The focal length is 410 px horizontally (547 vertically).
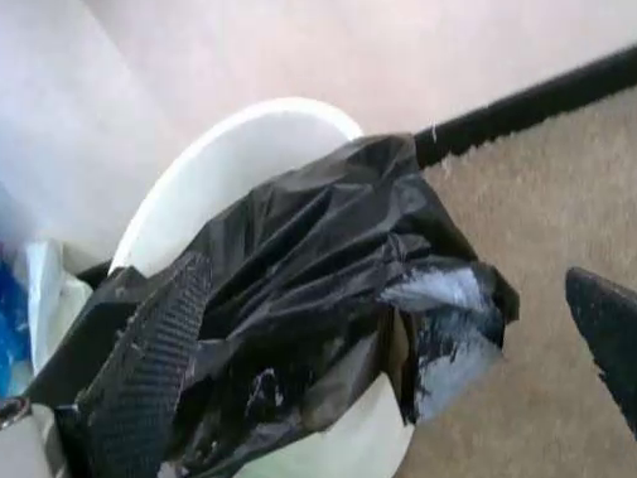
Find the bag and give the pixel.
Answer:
(310, 298)

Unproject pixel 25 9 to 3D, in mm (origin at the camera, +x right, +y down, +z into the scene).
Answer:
(-343, -202, 499)

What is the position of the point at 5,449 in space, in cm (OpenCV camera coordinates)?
(-4.7, 2.4, 6.2)

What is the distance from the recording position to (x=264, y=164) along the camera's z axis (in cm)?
43.4

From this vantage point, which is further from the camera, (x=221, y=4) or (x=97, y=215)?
(x=97, y=215)

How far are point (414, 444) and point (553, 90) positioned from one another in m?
0.42

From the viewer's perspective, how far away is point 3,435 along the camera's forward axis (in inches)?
2.51

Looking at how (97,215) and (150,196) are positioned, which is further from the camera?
(97,215)

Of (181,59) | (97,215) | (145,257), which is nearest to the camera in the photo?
(145,257)

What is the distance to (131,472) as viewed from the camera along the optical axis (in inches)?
3.10

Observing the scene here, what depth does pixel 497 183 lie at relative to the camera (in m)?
0.59

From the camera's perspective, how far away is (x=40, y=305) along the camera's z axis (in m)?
0.66

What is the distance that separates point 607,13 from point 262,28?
17.21 inches

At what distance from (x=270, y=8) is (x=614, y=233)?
1.536 ft

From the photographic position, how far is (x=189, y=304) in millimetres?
108

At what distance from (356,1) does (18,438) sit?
50.7cm

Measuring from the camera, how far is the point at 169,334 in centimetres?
9.6

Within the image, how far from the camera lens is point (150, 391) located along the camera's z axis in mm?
86
